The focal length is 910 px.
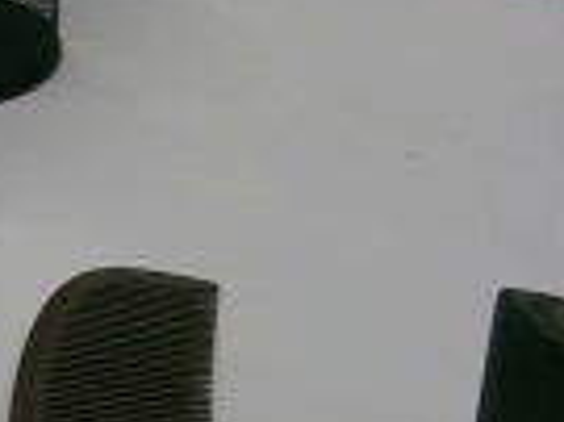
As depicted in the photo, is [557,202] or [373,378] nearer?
[373,378]

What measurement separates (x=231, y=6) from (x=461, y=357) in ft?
0.701

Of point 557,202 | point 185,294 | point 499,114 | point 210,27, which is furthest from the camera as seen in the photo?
point 210,27

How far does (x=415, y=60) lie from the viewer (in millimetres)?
401

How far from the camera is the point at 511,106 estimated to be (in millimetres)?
383

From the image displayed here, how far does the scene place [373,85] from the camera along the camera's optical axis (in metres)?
0.381

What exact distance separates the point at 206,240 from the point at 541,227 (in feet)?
0.361

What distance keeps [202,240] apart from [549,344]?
205 mm

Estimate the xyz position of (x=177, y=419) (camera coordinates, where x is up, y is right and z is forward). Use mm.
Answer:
(-53, -26, 230)

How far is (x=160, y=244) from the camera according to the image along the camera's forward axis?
286mm

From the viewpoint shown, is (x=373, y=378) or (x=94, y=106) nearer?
(x=373, y=378)

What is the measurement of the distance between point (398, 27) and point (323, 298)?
7.21 inches

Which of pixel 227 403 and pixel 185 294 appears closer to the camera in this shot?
pixel 227 403

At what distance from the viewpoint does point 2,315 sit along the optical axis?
0.821 feet

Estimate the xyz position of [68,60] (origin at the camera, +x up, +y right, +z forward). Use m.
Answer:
(0.062, -0.086, 0.367)

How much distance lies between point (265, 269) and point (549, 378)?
195 mm

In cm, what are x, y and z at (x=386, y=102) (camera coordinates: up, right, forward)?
(4.1, 3.7, 37.3)

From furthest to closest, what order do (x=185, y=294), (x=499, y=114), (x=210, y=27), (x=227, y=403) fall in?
(x=210, y=27) > (x=499, y=114) > (x=185, y=294) > (x=227, y=403)

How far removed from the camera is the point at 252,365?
25.3cm

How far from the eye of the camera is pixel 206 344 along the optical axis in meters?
0.253

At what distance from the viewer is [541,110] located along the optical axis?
1.258 ft

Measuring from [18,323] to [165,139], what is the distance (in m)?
0.106

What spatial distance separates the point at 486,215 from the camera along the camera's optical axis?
1.062 ft
